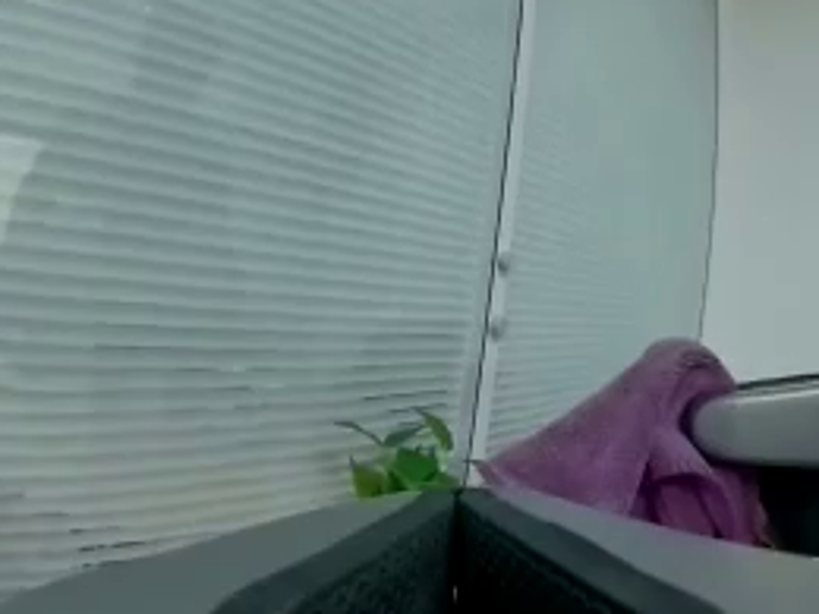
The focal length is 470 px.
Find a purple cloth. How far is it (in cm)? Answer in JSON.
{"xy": [618, 458], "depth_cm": 15.0}
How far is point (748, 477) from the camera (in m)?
0.156
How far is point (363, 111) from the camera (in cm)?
60.8
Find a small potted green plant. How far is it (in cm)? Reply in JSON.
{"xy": [417, 458], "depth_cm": 60.2}
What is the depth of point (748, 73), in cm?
144.2
